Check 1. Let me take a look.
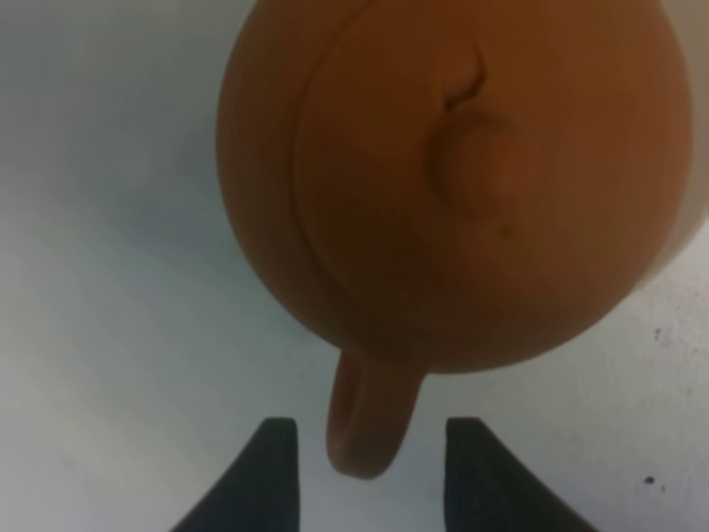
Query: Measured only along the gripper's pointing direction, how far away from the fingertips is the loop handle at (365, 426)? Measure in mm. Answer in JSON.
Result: {"value_mm": 6}
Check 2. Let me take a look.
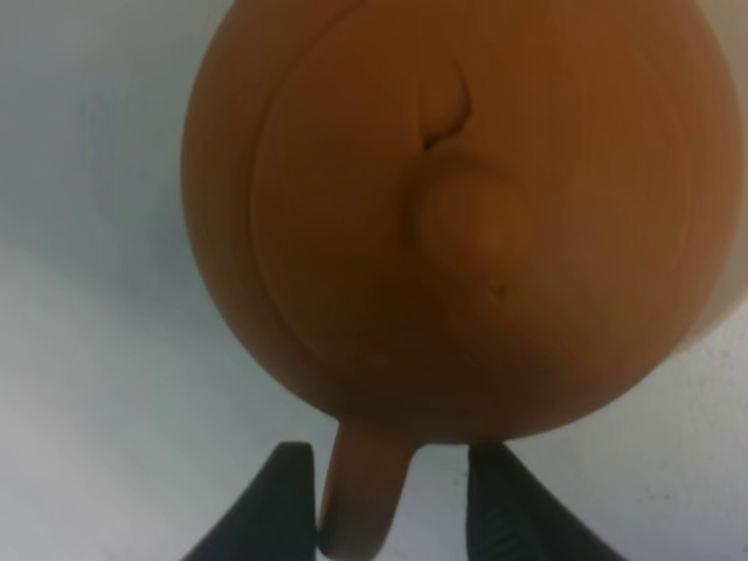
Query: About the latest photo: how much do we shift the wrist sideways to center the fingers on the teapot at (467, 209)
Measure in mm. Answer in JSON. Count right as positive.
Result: {"right_mm": 8}
